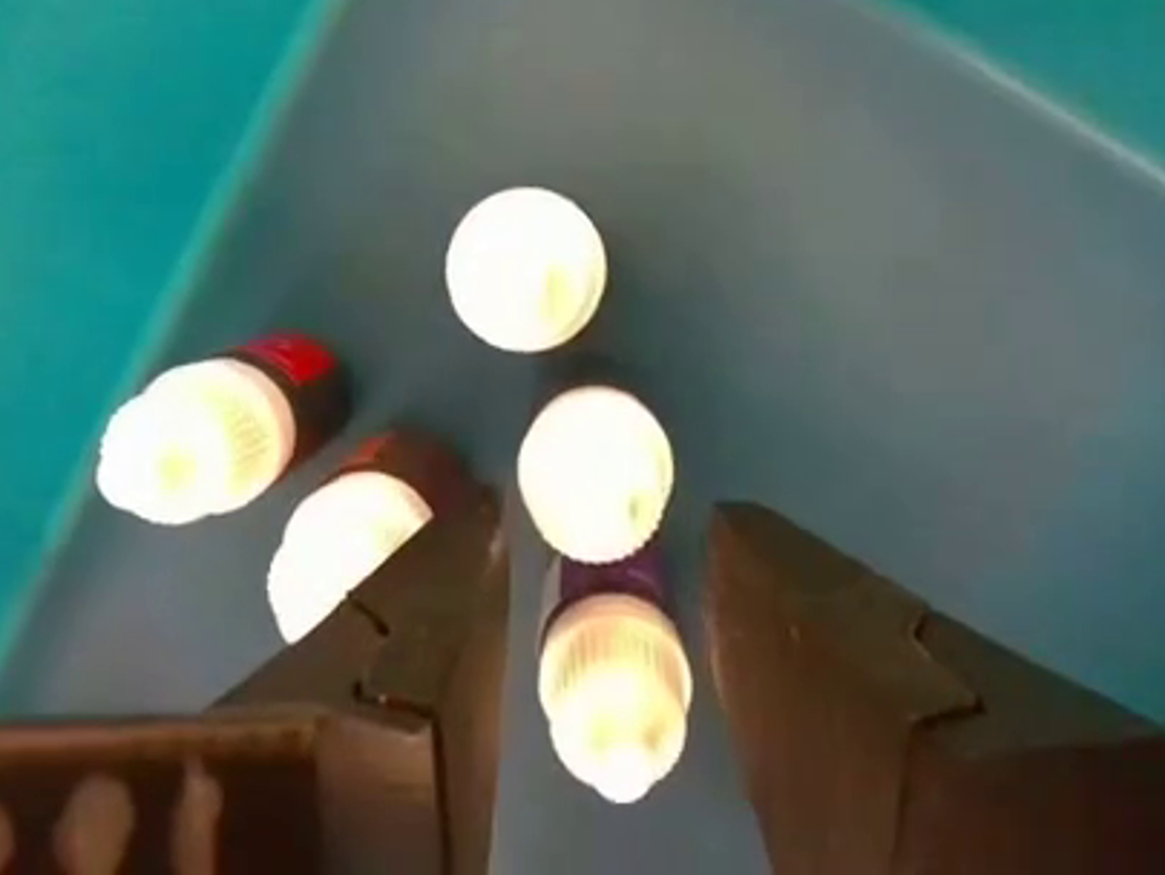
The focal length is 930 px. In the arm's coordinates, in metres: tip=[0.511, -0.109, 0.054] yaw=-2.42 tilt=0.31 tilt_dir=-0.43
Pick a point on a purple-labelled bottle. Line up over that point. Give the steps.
Purple-labelled bottle: at (611, 674)
Spot straight below the gripper: (617, 529)
Offset right in the image: about 0.000 m
Offset up in the image: about -0.013 m
Image right, in the arm's axes = (cos(yaw), sin(yaw)) = (cos(-2.42), sin(-2.42)) = (-0.751, -0.661)
Image up, in the arm's axes = (-sin(yaw), cos(yaw)) = (0.661, -0.751)
Move = offset right * image right + offset up * image up = 0.000 * (-0.751, -0.661) + (-0.013) * (0.661, -0.751) = (-0.009, 0.010) m
Target = tip + move = (0.511, -0.109) + (-0.009, 0.010) = (0.502, -0.099) m
Length of the move = sqrt((-0.009)^2 + 0.010^2) = 0.013 m
Lined up before the move (within 0.02 m)? 0.013 < 0.02, so yes
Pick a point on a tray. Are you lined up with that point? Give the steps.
Tray: at (1100, 300)
Spot straight below the gripper: (617, 529)
Offset right in the image: about 0.066 m
Offset up in the image: about 0.027 m
Image right, in the arm's axes = (cos(yaw), sin(yaw)) = (cos(-2.42), sin(-2.42)) = (-0.751, -0.661)
Image up, in the arm's axes = (-sin(yaw), cos(yaw)) = (0.661, -0.751)
Move = offset right * image right + offset up * image up = 0.066 * (-0.751, -0.661) + 0.027 * (0.661, -0.751) = (-0.032, -0.064) m
Target = tip + move = (0.511, -0.109) + (-0.032, -0.064) = (0.479, -0.173) m
Length of the move = sqrt((-0.032)^2 + (-0.064)^2) = 0.072 m
Lined up (within 0.02 m)? 0.072 >= 0.02, so no
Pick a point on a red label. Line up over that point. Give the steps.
Red label: at (289, 358)
Spot straight below the gripper: (617, 529)
Offset right in the image: about -0.044 m
Offset up in the image: about 0.020 m
Image right, in the arm's axes = (cos(yaw), sin(yaw)) = (cos(-2.42), sin(-2.42)) = (-0.751, -0.661)
Image up, in the arm's axes = (-sin(yaw), cos(yaw)) = (0.661, -0.751)
Move = offset right * image right + offset up * image up = -0.044 * (-0.751, -0.661) + 0.020 * (0.661, -0.751) = (0.046, 0.014) m
Target = tip + move = (0.511, -0.109) + (0.046, 0.014) = (0.557, -0.095) m
Length of the move = sqrt(0.046^2 + 0.014^2) = 0.048 m
Lined up before the move (within 0.02 m)? 0.048 >= 0.02, so no
